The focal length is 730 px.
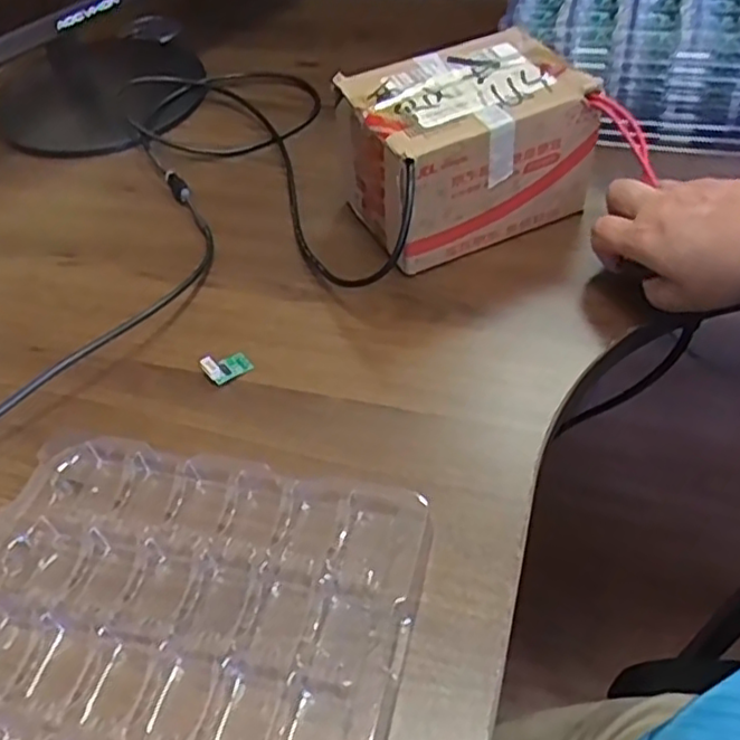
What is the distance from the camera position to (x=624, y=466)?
1.216 metres

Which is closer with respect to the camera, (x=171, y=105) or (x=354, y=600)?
(x=354, y=600)

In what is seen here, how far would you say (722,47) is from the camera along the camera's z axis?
495 millimetres

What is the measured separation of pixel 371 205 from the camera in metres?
0.494

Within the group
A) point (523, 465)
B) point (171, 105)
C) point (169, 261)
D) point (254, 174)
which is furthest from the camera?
point (171, 105)

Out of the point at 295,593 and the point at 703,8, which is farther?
the point at 703,8

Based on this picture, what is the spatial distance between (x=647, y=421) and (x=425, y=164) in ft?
3.159

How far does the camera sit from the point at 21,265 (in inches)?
20.67

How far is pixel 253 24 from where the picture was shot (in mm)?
754

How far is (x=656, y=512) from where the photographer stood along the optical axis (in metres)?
1.179

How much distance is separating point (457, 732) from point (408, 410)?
172 mm

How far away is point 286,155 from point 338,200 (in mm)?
72

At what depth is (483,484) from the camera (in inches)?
15.10

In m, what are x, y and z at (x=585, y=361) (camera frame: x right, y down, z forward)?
(0.127, -0.005, 0.432)

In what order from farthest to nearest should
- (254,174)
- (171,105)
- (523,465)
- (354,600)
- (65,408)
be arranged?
1. (171,105)
2. (254,174)
3. (65,408)
4. (523,465)
5. (354,600)

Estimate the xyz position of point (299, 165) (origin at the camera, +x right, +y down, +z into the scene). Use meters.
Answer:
(-0.055, -0.159, 0.569)

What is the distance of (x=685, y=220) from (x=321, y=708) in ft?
1.004

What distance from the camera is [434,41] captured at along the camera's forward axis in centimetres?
64.6

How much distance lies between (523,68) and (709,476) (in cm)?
95.3

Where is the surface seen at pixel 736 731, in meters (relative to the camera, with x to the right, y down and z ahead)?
(0.126, 0.124, 0.252)

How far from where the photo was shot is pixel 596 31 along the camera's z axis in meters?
0.525

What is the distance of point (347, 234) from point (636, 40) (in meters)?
0.246

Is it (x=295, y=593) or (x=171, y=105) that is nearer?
(x=295, y=593)
